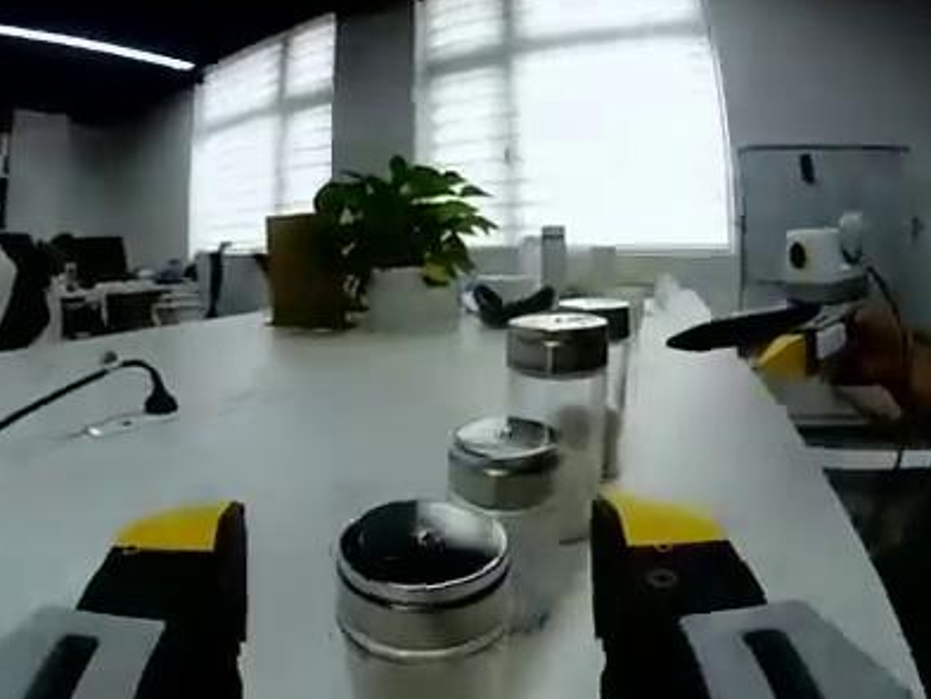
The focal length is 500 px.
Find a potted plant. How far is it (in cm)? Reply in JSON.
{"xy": [403, 226], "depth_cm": 102.7}
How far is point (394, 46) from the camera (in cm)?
296.5
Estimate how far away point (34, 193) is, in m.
3.802
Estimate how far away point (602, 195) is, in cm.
241.6
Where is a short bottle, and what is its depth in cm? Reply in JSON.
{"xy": [505, 486], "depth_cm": 16.7}
